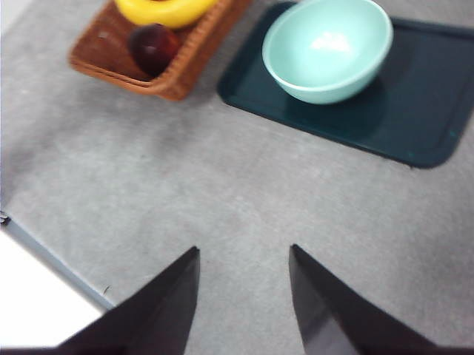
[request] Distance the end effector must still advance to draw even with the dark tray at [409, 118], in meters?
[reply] Roughly 0.218 m
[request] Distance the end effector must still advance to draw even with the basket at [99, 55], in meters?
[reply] Roughly 0.398 m
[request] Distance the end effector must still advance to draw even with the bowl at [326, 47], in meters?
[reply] Roughly 0.299 m
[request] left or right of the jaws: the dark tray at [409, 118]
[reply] Right
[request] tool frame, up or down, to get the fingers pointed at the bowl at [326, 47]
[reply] Up
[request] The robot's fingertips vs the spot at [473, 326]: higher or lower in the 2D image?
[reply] Higher
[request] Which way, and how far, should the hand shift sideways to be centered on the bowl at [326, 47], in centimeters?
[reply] Right by 9.4 cm
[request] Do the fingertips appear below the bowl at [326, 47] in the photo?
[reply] Yes
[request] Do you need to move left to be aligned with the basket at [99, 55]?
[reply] Yes
